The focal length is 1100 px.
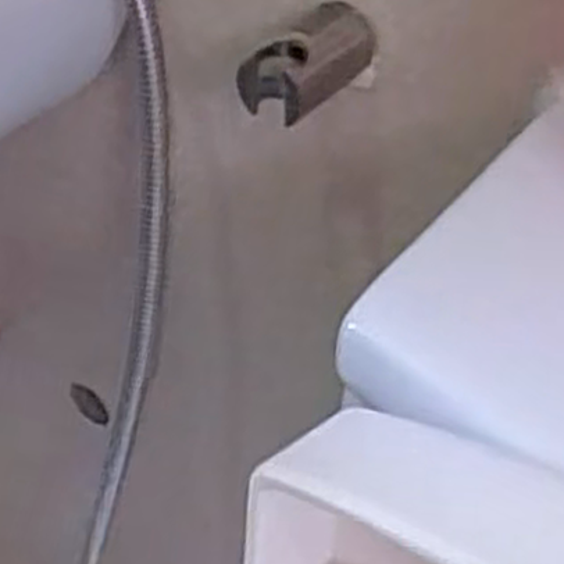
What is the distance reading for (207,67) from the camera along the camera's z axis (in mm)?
529

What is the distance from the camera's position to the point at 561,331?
1.032 feet

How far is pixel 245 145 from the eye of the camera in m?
0.546

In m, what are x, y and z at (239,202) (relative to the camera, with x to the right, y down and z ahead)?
(-0.022, -0.041, 0.571)

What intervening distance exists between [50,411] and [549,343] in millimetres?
589

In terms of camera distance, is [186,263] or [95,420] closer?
[186,263]

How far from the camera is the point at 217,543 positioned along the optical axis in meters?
0.793

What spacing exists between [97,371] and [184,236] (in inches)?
9.22

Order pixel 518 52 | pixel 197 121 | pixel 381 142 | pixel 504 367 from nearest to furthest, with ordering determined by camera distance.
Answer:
pixel 504 367
pixel 518 52
pixel 381 142
pixel 197 121

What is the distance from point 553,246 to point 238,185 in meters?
0.248

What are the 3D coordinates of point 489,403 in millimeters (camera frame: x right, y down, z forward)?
(55, 32, 297)

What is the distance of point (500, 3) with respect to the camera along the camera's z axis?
16.59 inches

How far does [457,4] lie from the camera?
43.3cm

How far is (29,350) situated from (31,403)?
1.83 inches

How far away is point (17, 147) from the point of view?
2.128 ft

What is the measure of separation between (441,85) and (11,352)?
0.477m

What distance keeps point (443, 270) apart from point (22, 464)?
1.955 feet

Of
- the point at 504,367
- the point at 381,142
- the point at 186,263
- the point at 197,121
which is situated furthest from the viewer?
the point at 186,263

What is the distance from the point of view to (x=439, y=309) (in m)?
0.336

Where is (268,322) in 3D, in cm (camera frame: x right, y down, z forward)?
(-0.7, 2.3, 61.5)

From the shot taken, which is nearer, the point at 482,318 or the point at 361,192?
the point at 482,318

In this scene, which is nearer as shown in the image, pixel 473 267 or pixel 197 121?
pixel 473 267

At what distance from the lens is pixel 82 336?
790 millimetres
